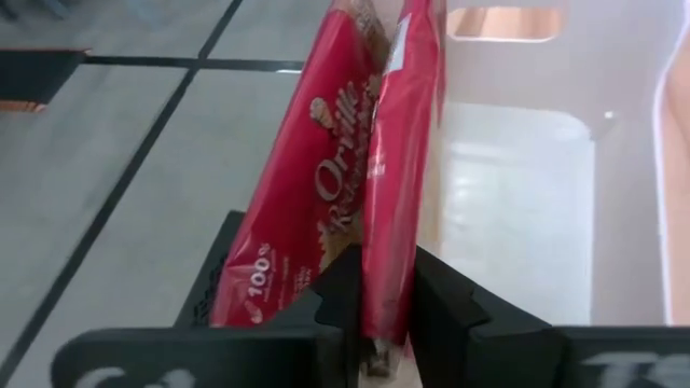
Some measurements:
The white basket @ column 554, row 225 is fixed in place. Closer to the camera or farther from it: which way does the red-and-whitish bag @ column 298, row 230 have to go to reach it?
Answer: farther
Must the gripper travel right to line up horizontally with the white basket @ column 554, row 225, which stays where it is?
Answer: yes
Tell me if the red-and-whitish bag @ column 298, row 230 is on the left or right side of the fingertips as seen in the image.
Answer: left
